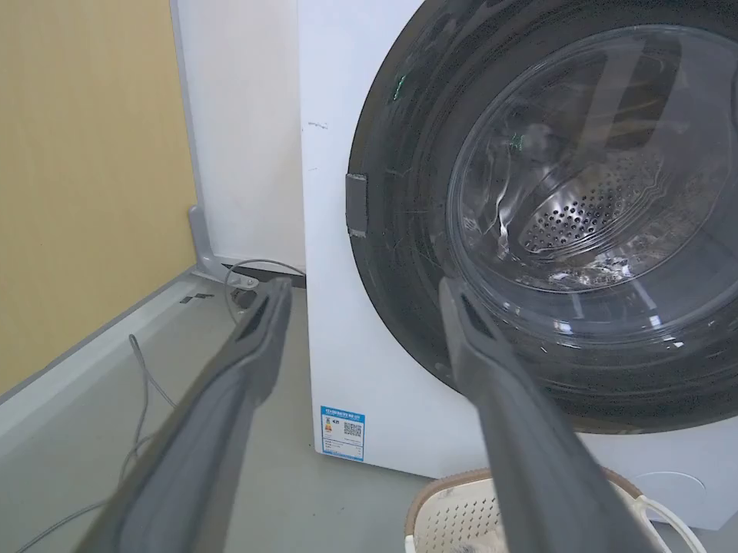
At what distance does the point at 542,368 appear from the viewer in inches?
16.38

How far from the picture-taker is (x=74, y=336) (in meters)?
0.760

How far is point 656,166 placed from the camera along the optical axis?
1.171ft

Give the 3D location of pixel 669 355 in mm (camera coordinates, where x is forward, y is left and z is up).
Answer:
(376, -309, -82)

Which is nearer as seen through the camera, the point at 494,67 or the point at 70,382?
the point at 494,67

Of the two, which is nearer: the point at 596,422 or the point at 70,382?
the point at 596,422

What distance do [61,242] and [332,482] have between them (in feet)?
2.181

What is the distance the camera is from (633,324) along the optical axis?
40.5 cm

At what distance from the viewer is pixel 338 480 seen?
61.3 cm

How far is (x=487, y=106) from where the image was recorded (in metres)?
0.331

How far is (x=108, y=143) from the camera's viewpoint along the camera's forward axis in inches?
29.62

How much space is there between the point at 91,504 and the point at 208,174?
0.782 meters

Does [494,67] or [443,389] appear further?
[443,389]

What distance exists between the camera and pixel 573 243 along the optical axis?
41.5cm

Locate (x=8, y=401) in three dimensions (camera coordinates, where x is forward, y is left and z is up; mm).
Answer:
(670, 660, -229)

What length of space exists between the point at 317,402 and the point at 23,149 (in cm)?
64.4

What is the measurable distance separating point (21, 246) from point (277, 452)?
0.570 meters

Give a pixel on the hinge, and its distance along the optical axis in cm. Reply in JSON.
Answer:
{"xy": [357, 203], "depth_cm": 35.7}
